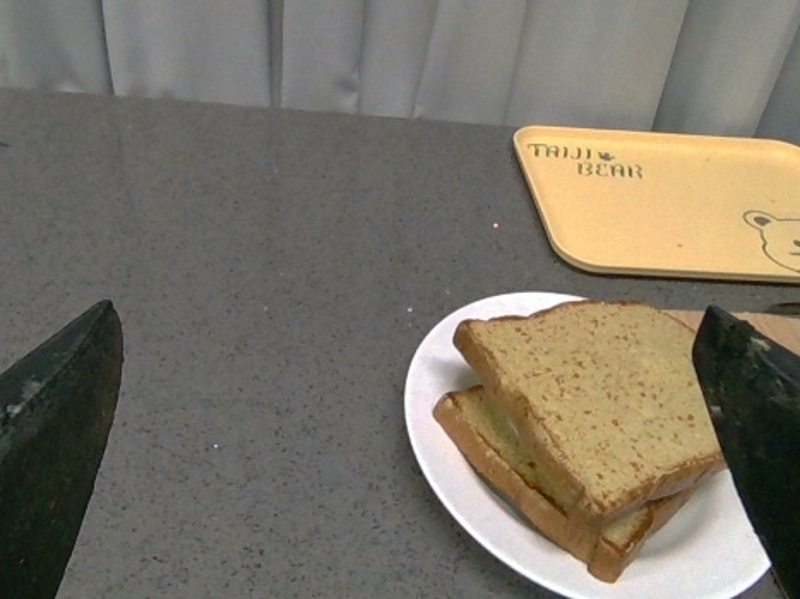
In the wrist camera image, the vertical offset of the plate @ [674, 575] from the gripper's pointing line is 239 millimeters down.
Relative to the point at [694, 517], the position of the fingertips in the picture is higher.
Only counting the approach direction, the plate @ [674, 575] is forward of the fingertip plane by 105 millimeters.
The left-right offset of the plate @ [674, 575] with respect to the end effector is 144 millimeters right.
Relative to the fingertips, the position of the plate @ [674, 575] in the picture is lower.
